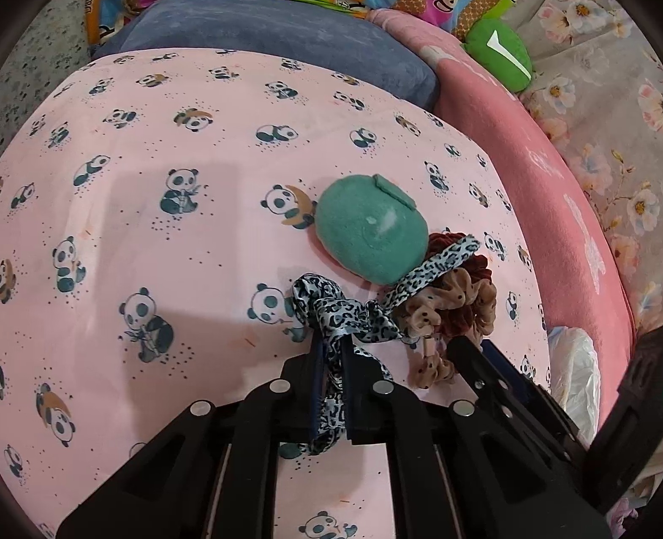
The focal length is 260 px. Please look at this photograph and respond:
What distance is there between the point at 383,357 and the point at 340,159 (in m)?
0.149

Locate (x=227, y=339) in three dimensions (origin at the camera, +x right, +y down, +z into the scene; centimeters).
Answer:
(-5.2, 3.5, 11.9)

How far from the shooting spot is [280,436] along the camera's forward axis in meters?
0.066

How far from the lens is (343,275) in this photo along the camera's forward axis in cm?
15.7

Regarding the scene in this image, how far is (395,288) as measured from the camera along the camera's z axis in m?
0.144

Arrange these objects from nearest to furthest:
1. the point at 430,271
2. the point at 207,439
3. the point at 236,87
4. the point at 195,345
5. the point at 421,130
the point at 207,439 < the point at 195,345 < the point at 430,271 < the point at 236,87 < the point at 421,130

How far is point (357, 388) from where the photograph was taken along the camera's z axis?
0.082 metres

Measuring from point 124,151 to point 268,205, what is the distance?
4.87 inches

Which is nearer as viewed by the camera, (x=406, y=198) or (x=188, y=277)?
(x=188, y=277)

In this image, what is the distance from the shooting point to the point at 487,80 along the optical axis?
0.524 m

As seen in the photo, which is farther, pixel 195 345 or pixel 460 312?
pixel 460 312

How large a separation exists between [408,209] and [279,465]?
0.524ft

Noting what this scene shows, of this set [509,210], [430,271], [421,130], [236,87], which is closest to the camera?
[430,271]

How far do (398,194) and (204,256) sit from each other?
0.116m

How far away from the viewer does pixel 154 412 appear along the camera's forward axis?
0.298ft

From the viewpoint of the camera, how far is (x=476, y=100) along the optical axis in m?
0.421

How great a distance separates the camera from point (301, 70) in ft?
0.780

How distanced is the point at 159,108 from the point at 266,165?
12.1cm

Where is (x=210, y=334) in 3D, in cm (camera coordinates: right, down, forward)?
(-6.0, 3.2, 11.7)

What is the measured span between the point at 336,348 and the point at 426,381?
6.8 cm

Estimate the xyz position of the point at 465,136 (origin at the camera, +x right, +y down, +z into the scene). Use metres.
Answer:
(0.215, -0.213, 0.338)

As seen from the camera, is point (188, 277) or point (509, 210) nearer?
point (188, 277)

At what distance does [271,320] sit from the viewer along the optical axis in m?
0.131
